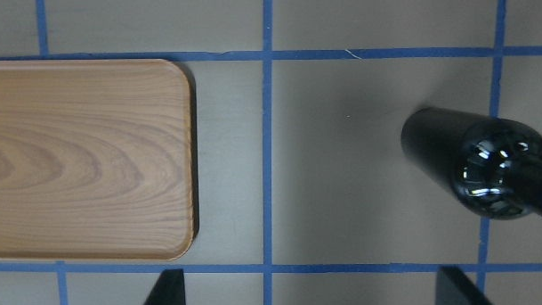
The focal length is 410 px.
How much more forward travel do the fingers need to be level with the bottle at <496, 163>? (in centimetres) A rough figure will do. 12 cm
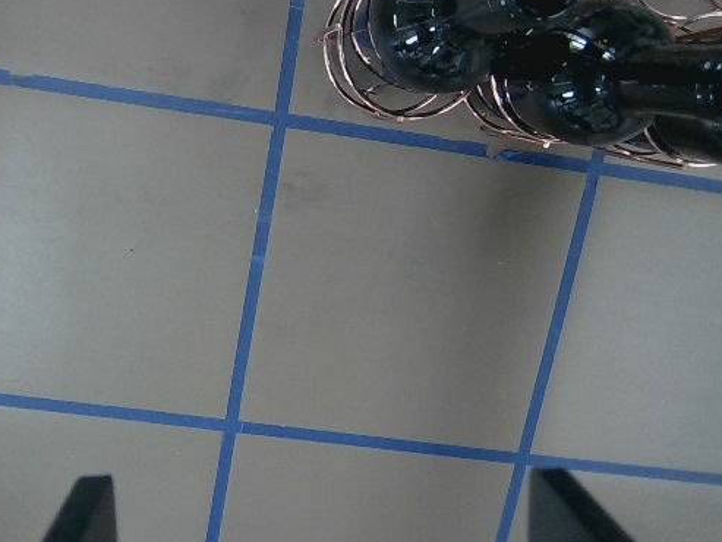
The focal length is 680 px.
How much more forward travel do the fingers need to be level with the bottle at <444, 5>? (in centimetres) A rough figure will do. 15 cm
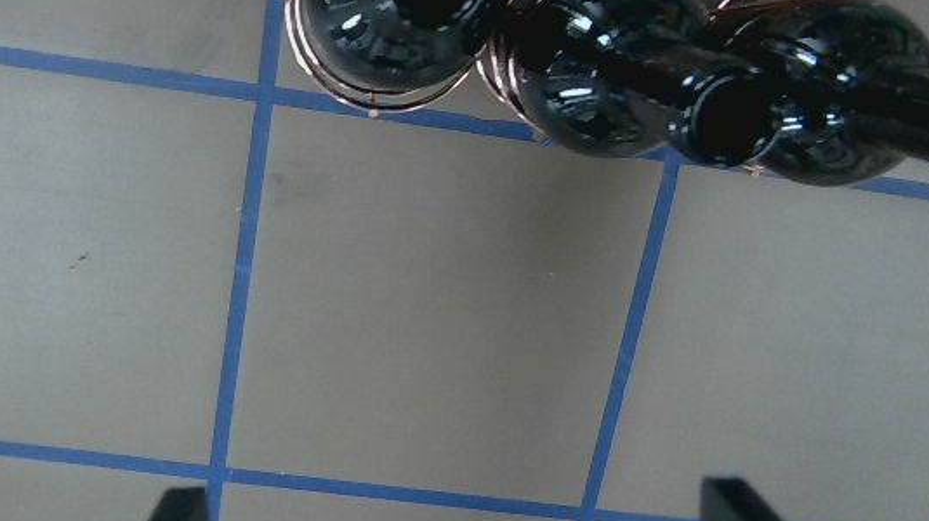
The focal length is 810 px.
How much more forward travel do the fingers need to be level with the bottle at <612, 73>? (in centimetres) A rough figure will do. 11 cm
